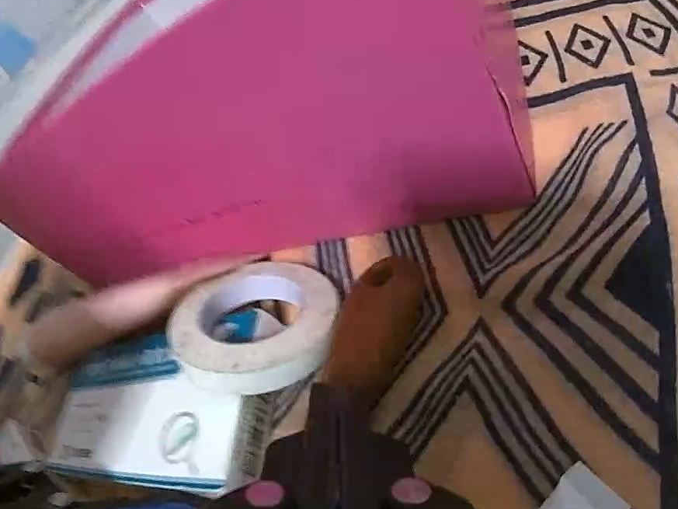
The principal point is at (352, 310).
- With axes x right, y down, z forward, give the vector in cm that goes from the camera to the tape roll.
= (-2.1, 2.6, 14.2)
